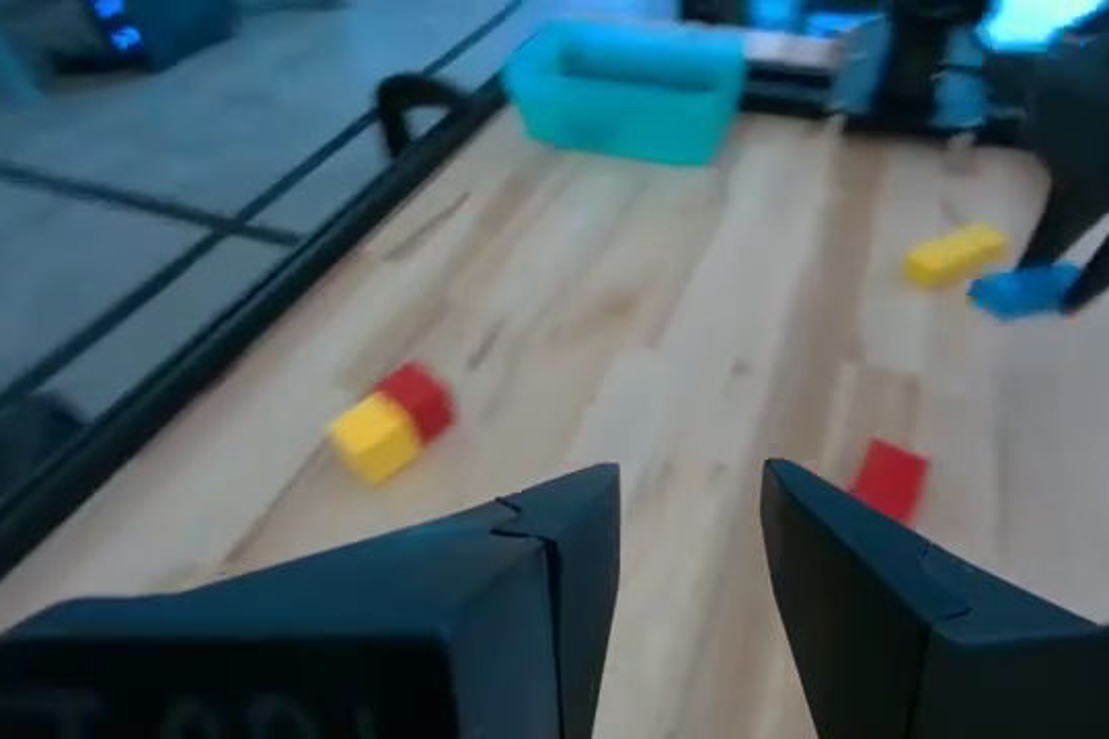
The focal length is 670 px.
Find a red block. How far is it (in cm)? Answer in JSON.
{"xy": [892, 475], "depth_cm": 32.9}
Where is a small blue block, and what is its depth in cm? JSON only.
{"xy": [1019, 294], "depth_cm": 33.1}
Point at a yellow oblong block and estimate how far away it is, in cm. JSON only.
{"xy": [945, 259], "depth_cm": 44.5}
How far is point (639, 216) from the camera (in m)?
0.512
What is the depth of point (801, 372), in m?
0.398
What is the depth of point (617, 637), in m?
0.294
